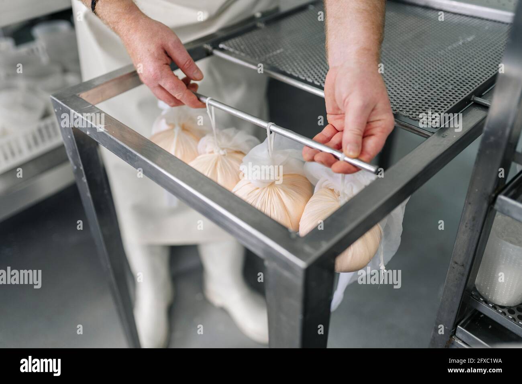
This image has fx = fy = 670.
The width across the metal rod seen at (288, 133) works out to 1.2 cm.
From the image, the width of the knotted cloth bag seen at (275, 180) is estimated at 12.7 cm.
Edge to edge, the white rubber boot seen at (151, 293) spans 10.2 cm.
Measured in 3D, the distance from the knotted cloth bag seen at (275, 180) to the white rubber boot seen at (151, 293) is 83.8 cm.
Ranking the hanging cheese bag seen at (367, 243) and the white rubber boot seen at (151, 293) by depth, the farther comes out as the white rubber boot.
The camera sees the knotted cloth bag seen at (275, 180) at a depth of 117.2 cm.
